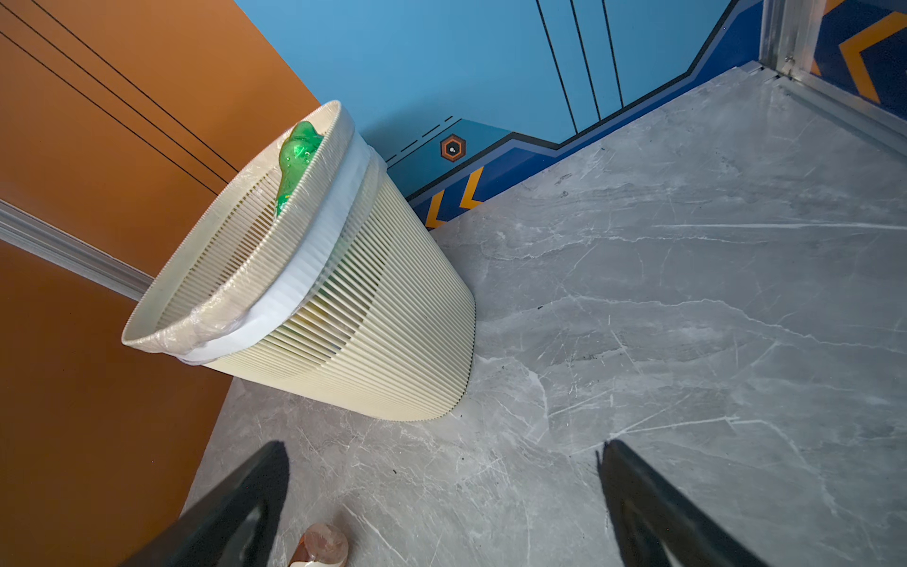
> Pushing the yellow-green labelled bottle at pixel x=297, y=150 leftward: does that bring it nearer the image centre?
No.
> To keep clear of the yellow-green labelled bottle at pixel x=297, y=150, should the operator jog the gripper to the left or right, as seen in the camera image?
Right.
